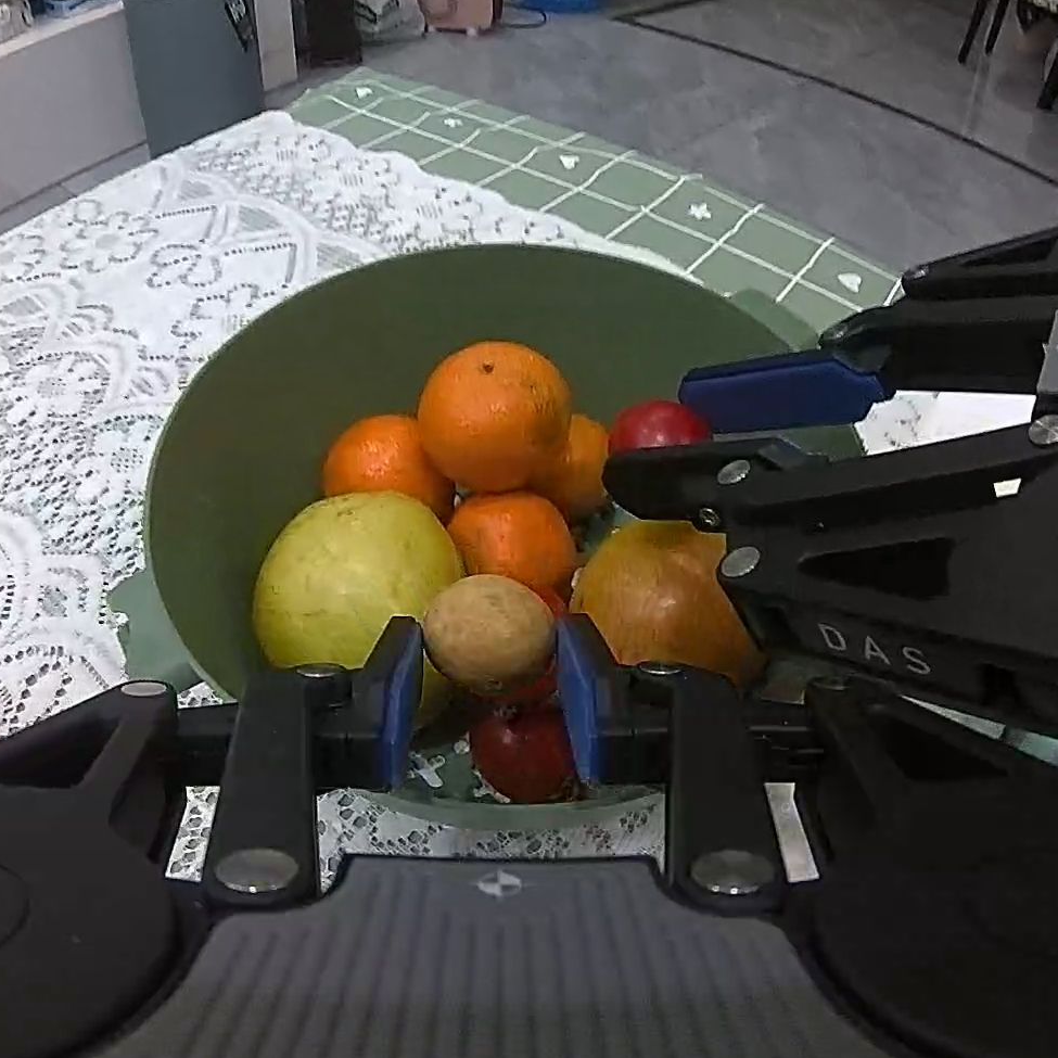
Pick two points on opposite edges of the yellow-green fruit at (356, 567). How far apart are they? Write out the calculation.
Real size ≈ 6.0 cm
Endpoints: (261, 645), (428, 509)
Size in pixels = √((428 - 261)² + (645 - 509)²) = 215 px
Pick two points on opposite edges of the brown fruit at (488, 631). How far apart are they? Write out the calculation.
Real size ≈ 2.3 cm
Endpoints: (488, 575), (488, 695)
Size in pixels = 695 - 575 = 120 px
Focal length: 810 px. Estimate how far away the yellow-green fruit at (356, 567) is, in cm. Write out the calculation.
Depth = focal length × real size / size in pixels = 810 × 6.0 / 215 = 22.6 cm
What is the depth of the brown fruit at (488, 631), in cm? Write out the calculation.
Depth = focal length × real size / size in pixels = 810 × 2.3 / 120 = 15.5 cm
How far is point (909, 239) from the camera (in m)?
1.294
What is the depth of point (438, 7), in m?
1.932
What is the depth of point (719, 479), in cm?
15.6
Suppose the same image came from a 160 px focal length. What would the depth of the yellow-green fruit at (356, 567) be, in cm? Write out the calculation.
Depth = focal length × real size / size in pixels = 160 × 6.0 / 215 = 4.5 cm
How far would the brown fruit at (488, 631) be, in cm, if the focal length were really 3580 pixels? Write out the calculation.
Depth = focal length × real size / size in pixels = 3580 × 2.3 / 120 = 68.6 cm
